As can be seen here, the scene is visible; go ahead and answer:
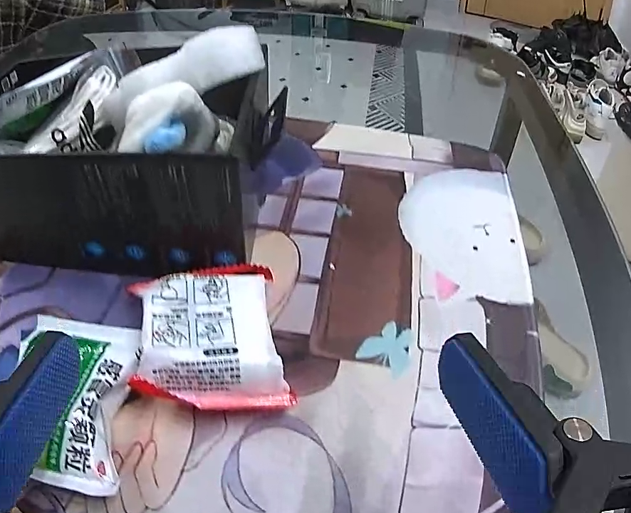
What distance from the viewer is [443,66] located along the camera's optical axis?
1.397 feet

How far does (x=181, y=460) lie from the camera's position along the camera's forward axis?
146 millimetres

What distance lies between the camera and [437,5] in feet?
6.514

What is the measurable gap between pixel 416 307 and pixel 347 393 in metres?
0.056

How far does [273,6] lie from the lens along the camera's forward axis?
1765 mm

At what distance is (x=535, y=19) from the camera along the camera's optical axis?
192.0cm

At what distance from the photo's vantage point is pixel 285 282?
0.684 ft

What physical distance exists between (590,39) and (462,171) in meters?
2.053

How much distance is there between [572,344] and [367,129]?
7.96 inches

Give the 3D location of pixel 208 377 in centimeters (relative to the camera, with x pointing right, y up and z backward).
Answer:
(-3.7, -4.4, -14.9)

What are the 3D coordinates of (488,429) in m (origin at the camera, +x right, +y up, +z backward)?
(0.039, -0.038, -0.086)

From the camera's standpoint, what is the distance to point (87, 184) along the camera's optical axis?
0.160 m

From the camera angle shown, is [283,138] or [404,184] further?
[283,138]

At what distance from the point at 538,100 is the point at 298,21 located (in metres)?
0.312

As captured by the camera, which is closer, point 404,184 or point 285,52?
point 404,184

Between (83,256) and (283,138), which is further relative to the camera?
(283,138)

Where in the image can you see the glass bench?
[560, 179]

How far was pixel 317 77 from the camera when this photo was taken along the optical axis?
390 millimetres
